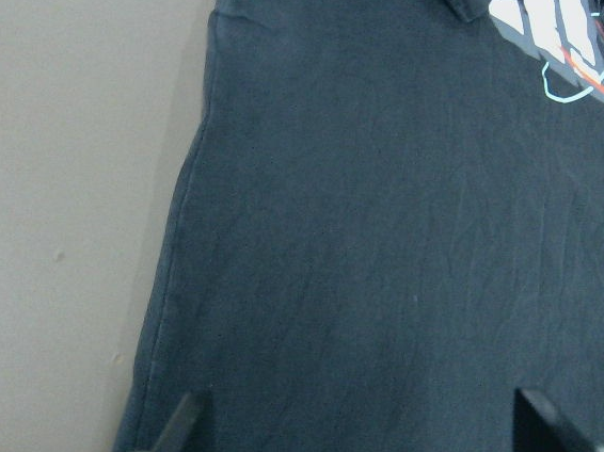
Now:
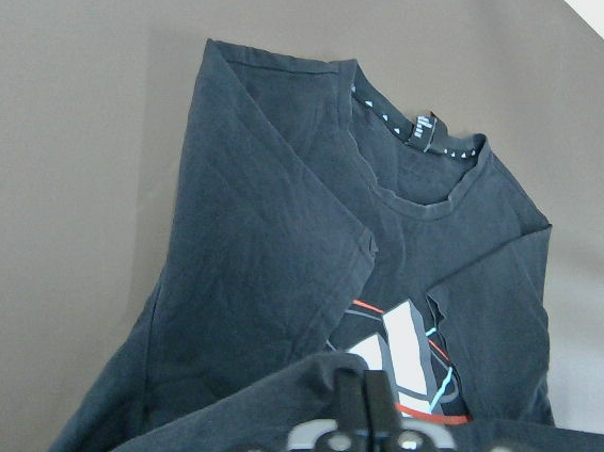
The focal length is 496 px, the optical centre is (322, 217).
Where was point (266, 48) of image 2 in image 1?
out of view
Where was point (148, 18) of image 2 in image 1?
out of view
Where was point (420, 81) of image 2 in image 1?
out of view
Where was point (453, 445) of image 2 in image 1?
on the gripper
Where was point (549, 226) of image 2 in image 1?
out of view
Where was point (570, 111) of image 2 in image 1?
out of view
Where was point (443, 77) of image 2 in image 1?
out of view
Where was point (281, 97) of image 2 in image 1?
out of view
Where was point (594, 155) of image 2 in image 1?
out of view
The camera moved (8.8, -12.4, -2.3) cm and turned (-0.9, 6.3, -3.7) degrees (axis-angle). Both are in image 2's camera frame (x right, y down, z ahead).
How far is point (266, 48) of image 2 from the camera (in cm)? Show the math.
In image 1: out of view, so can't triangulate
Depth ≈ 39.4 cm
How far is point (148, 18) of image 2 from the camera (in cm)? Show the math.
In image 1: out of view, so can't triangulate
Depth ≈ 34.2 cm
